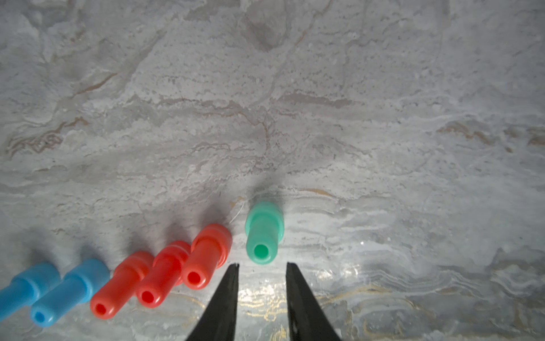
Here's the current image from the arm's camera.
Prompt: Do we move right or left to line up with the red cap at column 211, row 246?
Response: left

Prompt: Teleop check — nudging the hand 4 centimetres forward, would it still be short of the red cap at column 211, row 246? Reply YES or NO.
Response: NO

